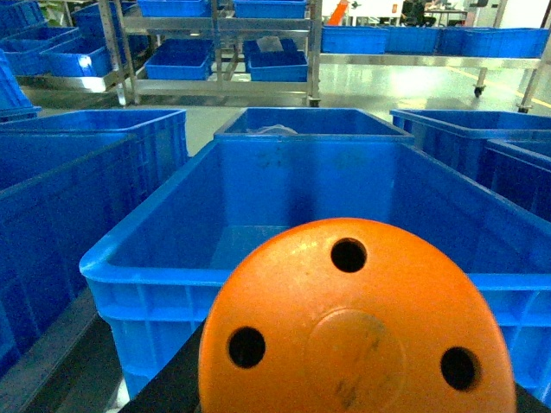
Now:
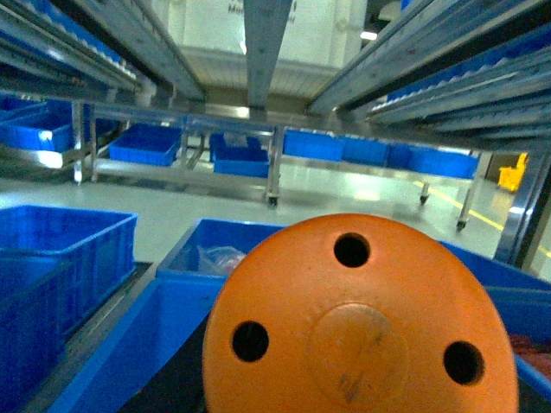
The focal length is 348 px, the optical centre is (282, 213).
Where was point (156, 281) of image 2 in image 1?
[214, 141]
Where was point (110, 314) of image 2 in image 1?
hidden
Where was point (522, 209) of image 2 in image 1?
out of view
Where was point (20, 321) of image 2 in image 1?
[107, 175]
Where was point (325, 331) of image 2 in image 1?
moved
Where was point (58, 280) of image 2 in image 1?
[129, 147]
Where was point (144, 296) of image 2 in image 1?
[208, 147]
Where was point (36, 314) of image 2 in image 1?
[118, 174]
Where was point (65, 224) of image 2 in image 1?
[122, 125]
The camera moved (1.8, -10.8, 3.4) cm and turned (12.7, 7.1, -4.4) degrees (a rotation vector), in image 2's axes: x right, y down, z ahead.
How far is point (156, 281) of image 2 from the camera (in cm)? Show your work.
Match in image 1: (214, 141)
Lens distortion: small
With the camera's turn undone = (214, 141) rotated by (-12.7, -7.1, 4.4) degrees = (173, 211)
Disparity in y = 211 - 281 = -70 px
Pixels from centre = 211 - 213 = -2 px
Depth = (focal length · move down - pixels from centre · move ahead) / disparity = (348 · (-10.8) - (-2) · 3.4) / (-70) = (-3758.4 - (-6.8)) / (-70) = -3751.6 / (-70) = 53.6 cm
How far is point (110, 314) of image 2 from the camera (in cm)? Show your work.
Match in image 1: hidden, so can't triangulate
Estimated depth ≈ 65.6 cm
